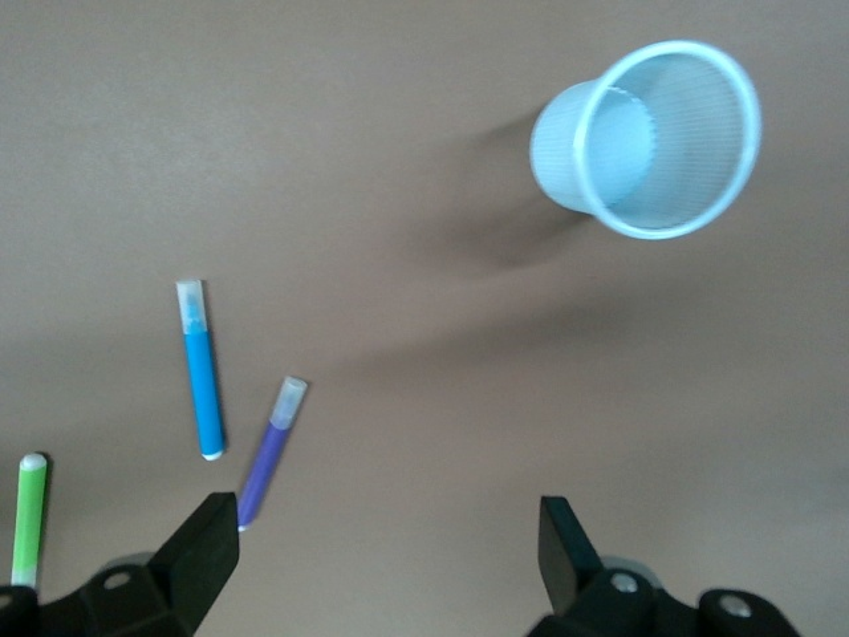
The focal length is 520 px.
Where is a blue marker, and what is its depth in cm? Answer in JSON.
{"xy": [199, 370], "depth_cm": 35.5}
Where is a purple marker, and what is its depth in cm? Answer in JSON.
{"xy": [271, 451], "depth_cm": 37.8}
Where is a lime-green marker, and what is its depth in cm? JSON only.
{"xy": [25, 518], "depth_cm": 38.3}
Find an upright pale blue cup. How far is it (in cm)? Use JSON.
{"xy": [649, 140], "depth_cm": 33.3}
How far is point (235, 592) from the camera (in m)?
0.425
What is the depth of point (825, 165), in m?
0.350
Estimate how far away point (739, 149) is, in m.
0.253
